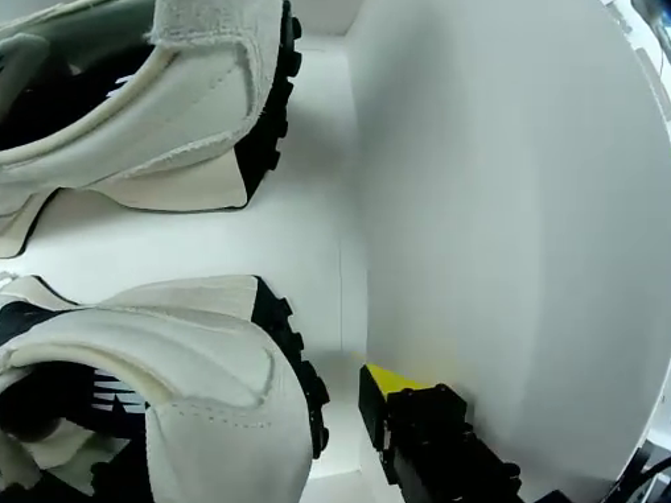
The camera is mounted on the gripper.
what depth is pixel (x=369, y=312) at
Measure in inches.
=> The camera is 5.7 in from pixel (x=369, y=312).
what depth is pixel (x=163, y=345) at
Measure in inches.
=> The camera is 2.5 in from pixel (x=163, y=345).
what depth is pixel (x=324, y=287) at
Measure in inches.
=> The camera is 5.6 in from pixel (x=324, y=287).
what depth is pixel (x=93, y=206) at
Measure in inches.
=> The camera is 4.4 in from pixel (x=93, y=206).
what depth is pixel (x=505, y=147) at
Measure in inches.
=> The camera is 2.3 in from pixel (x=505, y=147).
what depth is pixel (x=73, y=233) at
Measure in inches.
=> The camera is 4.2 in from pixel (x=73, y=233).
